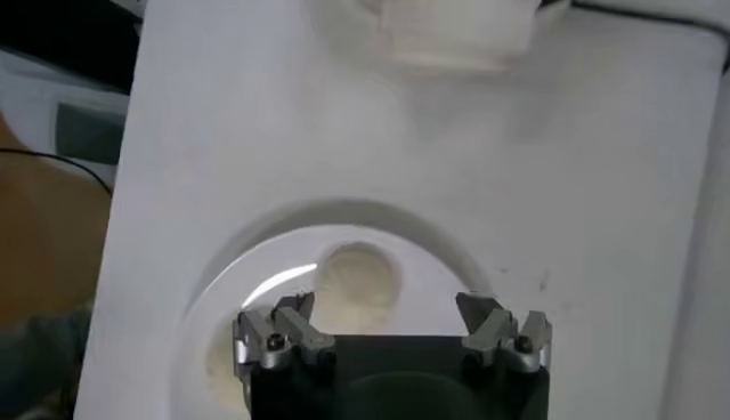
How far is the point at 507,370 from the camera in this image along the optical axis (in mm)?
146

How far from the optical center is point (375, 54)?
0.378 meters

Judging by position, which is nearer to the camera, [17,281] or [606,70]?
[606,70]

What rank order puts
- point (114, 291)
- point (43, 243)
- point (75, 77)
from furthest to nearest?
point (43, 243), point (75, 77), point (114, 291)

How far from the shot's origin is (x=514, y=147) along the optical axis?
0.384 meters

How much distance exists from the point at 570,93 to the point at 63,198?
4.235 ft

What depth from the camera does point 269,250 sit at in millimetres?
350

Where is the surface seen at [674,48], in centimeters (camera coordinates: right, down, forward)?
(31.7, -17.2, 39.0)

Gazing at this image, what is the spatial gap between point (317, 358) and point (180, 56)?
0.350 metres

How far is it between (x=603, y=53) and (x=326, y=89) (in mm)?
288

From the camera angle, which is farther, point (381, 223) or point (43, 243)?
point (43, 243)

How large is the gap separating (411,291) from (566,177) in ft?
0.648

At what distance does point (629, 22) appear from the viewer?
38.7cm

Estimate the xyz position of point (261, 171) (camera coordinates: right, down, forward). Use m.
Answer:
(-0.106, -0.042, 0.374)

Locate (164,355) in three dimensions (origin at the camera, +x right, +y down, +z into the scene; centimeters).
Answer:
(-20.2, 13.9, 37.0)

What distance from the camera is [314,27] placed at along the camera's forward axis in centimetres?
37.6

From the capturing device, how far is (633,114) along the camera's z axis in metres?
0.389

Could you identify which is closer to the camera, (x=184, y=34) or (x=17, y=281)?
(x=184, y=34)

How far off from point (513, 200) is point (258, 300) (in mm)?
272

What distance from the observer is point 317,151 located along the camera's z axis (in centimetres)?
37.6

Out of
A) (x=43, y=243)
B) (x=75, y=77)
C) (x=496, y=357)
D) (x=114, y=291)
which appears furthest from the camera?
(x=43, y=243)

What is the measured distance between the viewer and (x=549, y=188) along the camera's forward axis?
0.386 metres

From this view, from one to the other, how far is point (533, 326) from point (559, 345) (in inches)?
10.63
